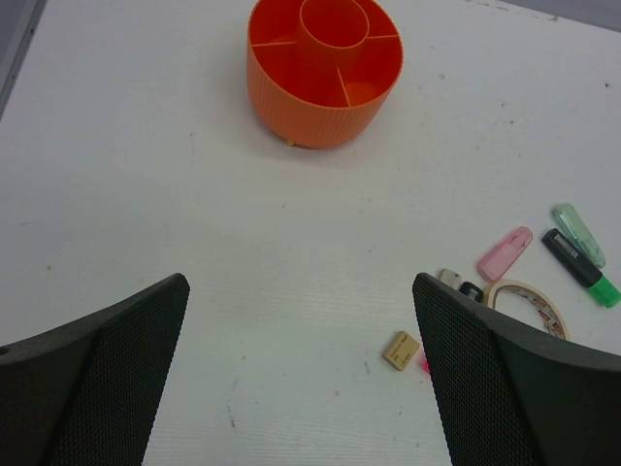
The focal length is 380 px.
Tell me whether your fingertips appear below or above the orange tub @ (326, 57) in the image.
Below.
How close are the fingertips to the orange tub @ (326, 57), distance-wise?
Approximately 25.2 cm.
